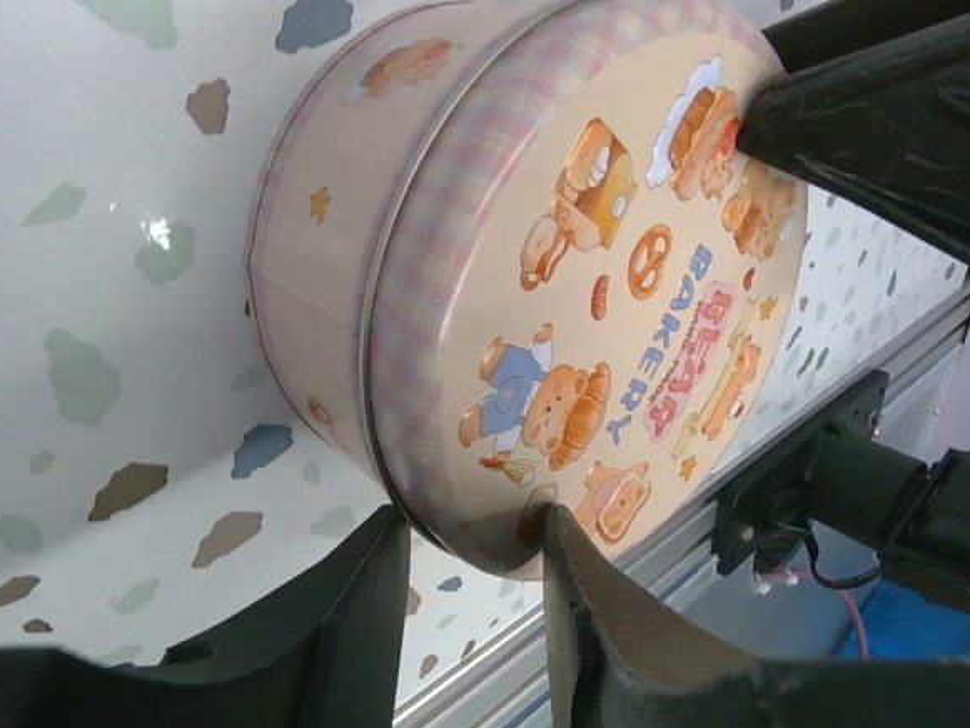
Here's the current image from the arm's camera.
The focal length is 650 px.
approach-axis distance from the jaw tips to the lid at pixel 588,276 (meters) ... 0.020
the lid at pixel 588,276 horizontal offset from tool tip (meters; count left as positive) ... -0.024
